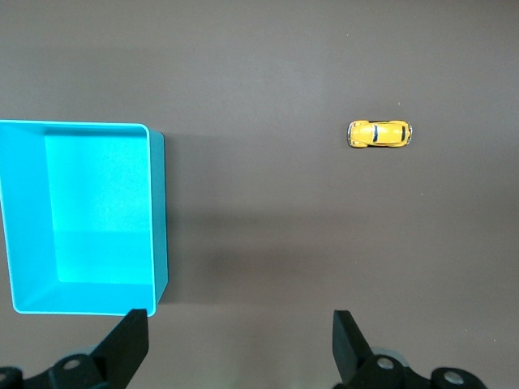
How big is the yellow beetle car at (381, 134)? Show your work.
Physical size ≈ 10.9 cm
Edge pixels: (348, 134), (411, 134)
Size in pixels = 411 − 348 = 63 px
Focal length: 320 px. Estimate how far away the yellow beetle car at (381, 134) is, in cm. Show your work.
Distance = focal length × physical size / size in pixels = 320 × 10.9 / 63 = 55.4 cm
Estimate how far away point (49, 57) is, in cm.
54.6
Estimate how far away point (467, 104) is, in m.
0.558
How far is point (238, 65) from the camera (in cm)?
54.8
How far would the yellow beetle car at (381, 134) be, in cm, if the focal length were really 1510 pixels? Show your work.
Distance = focal length × physical size / size in pixels = 1510 × 10.9 / 63 = 261.3 cm
